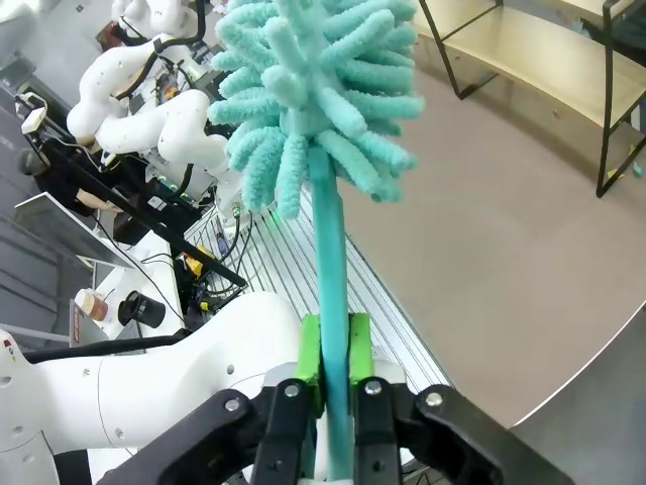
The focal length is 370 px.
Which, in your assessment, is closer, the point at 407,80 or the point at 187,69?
the point at 407,80

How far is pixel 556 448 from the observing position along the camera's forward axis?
1030mm

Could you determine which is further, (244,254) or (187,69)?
(187,69)

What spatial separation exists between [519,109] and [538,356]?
0.508 m

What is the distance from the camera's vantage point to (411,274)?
624 millimetres

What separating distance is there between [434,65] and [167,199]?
6.363ft

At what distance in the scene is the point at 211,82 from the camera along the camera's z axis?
234.3cm

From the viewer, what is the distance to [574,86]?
17.17 inches

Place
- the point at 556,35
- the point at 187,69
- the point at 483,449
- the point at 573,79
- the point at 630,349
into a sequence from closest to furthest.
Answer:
the point at 483,449
the point at 573,79
the point at 556,35
the point at 630,349
the point at 187,69

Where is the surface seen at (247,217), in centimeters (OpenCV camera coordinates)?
(-23.7, -9.9, 112.4)

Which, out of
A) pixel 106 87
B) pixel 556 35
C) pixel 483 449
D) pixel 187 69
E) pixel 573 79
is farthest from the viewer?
pixel 187 69

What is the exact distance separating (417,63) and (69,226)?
3.566 ft

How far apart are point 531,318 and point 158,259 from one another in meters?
1.050

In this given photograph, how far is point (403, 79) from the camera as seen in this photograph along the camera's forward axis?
0.360ft

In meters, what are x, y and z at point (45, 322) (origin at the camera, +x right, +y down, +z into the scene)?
(-2.832, 0.749, 2.907)

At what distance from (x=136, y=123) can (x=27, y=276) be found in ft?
11.432

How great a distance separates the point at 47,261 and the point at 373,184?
4.846 meters

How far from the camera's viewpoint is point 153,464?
0.240ft

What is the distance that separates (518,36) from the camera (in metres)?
0.542

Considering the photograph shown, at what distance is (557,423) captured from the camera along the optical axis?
42.43 inches

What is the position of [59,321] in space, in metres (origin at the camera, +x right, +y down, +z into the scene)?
(-2.829, 0.775, 3.129)

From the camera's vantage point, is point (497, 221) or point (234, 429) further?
point (497, 221)

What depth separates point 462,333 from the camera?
529mm
